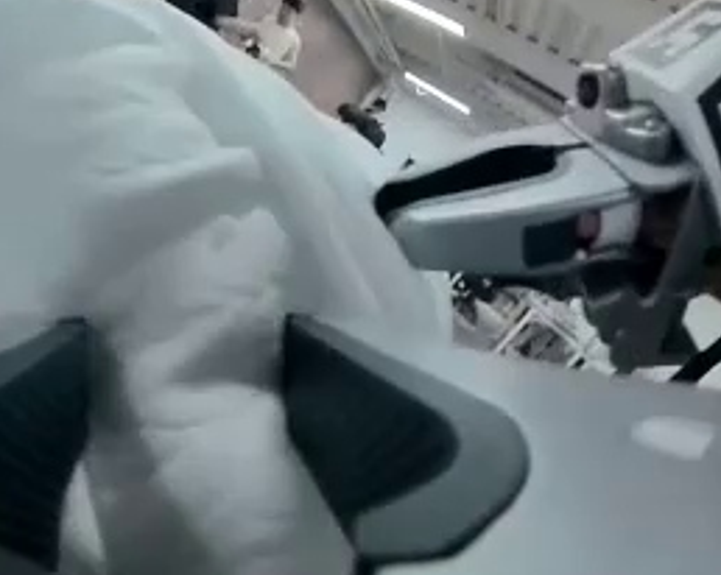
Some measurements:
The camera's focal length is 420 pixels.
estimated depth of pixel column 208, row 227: 0.1 m
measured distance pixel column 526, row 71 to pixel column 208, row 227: 5.2 m
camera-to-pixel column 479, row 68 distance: 5.2 m
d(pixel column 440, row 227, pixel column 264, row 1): 4.7 m
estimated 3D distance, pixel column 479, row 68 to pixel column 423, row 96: 1.0 m
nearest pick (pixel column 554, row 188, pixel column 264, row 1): pixel column 554, row 188
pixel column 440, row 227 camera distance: 0.2 m
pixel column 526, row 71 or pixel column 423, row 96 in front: pixel column 526, row 71
